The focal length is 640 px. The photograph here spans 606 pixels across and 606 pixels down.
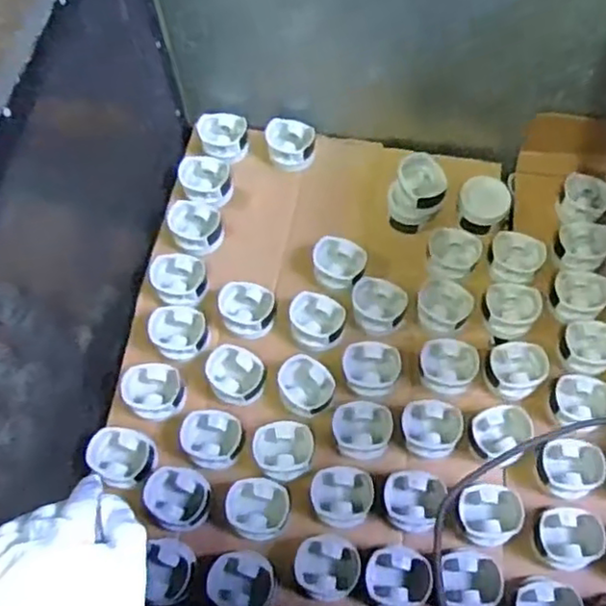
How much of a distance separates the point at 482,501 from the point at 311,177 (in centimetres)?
55.9

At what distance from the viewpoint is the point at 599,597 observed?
0.712 metres

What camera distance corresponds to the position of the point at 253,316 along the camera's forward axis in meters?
0.898

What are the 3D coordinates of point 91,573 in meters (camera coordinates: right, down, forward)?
(-0.129, 0.166, 0.394)

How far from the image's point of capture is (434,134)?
3.385 ft

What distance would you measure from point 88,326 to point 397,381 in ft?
1.845

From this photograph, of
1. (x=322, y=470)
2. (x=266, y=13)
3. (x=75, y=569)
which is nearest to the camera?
(x=75, y=569)

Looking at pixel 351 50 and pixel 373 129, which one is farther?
pixel 373 129

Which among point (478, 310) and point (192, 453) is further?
point (478, 310)

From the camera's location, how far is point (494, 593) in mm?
711

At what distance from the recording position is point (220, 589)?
0.734 metres

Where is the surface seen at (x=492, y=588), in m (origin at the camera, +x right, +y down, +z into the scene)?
(0.216, 0.326, 0.714)

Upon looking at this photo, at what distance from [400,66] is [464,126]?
155mm

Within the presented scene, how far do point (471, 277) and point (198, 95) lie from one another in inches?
21.09

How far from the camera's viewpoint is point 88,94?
85.3cm

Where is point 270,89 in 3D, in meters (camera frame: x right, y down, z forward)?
(-0.049, -0.331, 1.004)

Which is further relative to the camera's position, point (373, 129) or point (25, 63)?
point (373, 129)

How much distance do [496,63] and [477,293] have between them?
1.064 ft

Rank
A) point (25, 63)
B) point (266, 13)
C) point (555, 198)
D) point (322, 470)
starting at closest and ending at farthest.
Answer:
1. point (25, 63)
2. point (322, 470)
3. point (266, 13)
4. point (555, 198)

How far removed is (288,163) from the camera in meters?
1.017

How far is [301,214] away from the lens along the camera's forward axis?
1.026m

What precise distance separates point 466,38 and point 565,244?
0.324 metres

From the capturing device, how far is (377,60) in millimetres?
922
